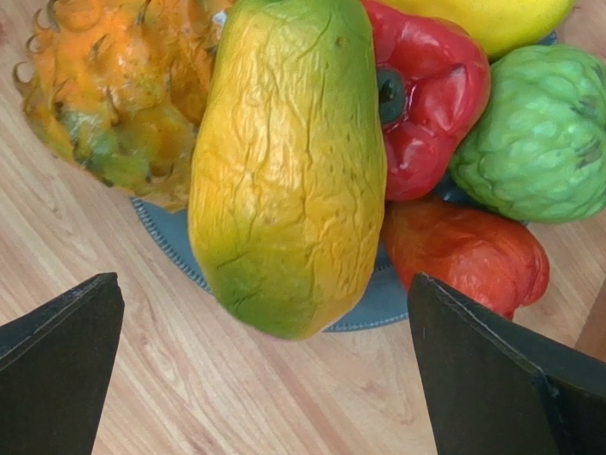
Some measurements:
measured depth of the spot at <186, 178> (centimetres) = 20.2
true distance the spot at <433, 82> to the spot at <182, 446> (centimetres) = 24.1
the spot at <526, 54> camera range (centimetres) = 21.9
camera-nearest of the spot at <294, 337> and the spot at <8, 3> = spot at <294, 337>
